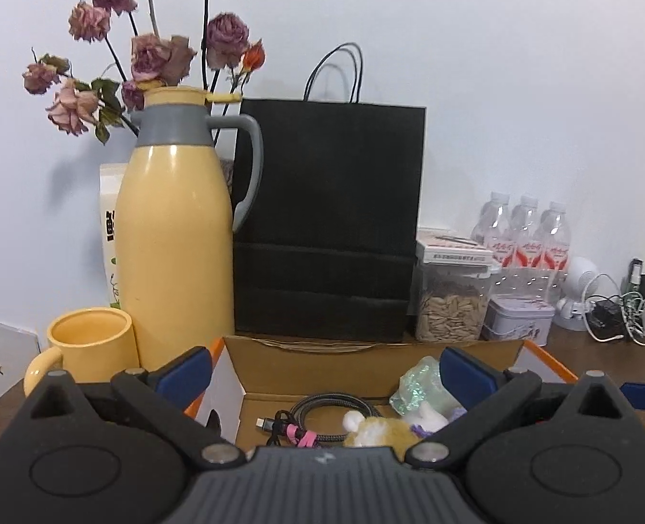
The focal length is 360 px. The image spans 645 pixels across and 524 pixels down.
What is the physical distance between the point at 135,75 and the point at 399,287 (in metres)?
0.44

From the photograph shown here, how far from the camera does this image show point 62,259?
0.61 metres

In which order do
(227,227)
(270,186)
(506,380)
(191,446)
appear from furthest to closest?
(270,186) > (227,227) > (506,380) > (191,446)

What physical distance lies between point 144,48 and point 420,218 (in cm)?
48.3

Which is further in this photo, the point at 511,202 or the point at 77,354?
the point at 511,202

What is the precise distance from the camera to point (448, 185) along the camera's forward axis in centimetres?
56.4

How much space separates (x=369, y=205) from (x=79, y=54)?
658 mm

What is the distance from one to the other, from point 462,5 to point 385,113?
1.030 ft

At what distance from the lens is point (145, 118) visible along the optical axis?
1.069 feet

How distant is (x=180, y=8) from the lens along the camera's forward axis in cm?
49.0

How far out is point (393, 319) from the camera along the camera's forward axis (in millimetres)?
488

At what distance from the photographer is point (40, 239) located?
60.4 cm

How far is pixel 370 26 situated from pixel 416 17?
8.4cm

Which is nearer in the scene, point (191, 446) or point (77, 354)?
point (191, 446)

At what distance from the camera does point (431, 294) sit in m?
0.48

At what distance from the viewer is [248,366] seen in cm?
33.3

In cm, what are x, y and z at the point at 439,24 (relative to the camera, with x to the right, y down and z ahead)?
(20.1, -40.9, 49.3)

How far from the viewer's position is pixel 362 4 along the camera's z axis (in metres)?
0.49

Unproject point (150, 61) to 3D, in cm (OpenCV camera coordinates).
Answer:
(-19.7, -22.8, 32.7)

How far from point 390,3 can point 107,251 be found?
0.59 metres

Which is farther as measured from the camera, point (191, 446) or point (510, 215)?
point (510, 215)

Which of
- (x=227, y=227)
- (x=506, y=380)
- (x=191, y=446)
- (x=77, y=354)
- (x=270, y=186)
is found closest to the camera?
(x=191, y=446)

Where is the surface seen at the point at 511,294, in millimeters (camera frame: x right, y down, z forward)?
(314, 54, 536)
